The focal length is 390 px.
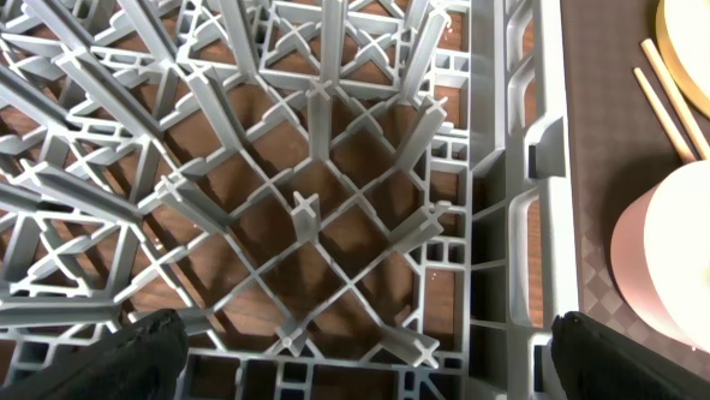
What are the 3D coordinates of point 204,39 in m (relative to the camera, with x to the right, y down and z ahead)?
(-0.101, -0.109, 0.265)

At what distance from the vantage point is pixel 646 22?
31.3 centimetres

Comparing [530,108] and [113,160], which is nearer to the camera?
[113,160]

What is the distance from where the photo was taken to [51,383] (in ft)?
0.207

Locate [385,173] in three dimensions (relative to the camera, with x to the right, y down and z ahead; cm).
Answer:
(1.9, -1.7, 24.7)

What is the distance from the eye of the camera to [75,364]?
0.226 ft

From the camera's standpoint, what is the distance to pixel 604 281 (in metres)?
0.255

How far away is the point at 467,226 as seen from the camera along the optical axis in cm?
24.2

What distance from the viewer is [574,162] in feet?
0.902

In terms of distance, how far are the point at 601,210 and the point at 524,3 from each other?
0.151 m

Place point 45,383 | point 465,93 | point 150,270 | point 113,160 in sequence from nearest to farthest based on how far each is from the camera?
1. point 45,383
2. point 150,270
3. point 113,160
4. point 465,93

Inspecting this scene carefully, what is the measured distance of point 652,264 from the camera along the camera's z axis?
21.0 centimetres

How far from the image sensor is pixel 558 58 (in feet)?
0.581

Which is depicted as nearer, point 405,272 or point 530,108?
point 405,272

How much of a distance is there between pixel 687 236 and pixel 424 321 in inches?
6.09

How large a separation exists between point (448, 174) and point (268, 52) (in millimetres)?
148

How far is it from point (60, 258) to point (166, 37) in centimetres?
14.0

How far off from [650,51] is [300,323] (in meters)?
0.336

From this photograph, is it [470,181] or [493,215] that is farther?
[470,181]

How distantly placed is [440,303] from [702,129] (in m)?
0.248

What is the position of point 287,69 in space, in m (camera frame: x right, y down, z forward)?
(-0.047, -0.092, 0.274)

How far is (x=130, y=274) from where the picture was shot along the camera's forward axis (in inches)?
9.23

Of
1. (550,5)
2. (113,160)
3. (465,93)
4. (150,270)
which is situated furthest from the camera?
(465,93)
